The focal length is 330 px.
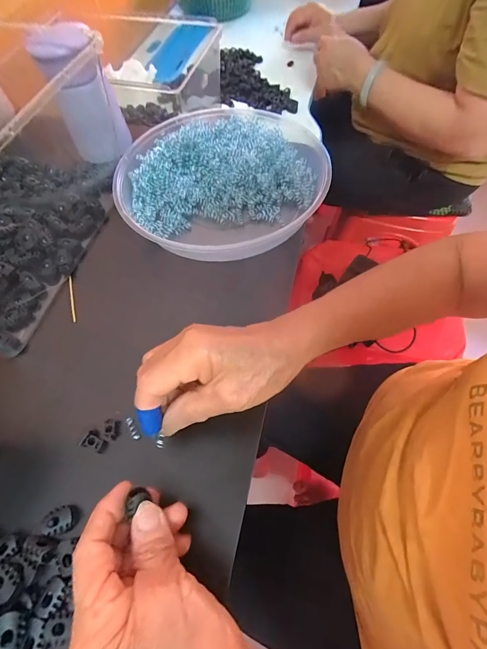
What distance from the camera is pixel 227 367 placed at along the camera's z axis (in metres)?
0.211

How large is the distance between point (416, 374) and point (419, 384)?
4.1cm

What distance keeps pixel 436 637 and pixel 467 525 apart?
0.249 ft

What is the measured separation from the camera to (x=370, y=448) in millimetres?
315

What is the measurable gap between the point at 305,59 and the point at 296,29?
0.058 m

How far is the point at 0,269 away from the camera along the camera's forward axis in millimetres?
334

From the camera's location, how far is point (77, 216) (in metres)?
0.385

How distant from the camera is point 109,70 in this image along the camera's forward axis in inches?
27.84

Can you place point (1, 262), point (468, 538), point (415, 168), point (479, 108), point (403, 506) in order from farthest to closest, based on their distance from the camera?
1. point (415, 168)
2. point (479, 108)
3. point (1, 262)
4. point (403, 506)
5. point (468, 538)

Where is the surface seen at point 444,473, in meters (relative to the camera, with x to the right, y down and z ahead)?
(0.148, 0.110, 0.246)

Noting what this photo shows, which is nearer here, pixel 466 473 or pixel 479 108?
pixel 466 473

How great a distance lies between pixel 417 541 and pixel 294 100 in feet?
2.401

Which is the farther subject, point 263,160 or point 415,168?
point 415,168

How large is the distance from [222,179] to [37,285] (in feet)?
0.758

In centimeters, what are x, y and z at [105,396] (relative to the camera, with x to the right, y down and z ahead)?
(-14.6, 7.6, 35.2)

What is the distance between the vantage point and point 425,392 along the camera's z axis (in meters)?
0.326

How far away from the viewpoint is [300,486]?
780 mm

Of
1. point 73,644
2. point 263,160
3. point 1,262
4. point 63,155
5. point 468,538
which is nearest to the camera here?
point 73,644

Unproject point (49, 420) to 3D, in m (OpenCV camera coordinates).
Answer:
(-0.183, 0.091, 0.315)

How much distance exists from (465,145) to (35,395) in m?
0.653

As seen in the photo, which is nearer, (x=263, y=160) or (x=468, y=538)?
(x=468, y=538)

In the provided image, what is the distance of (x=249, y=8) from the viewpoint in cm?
82.6

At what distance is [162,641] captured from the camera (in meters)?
0.154
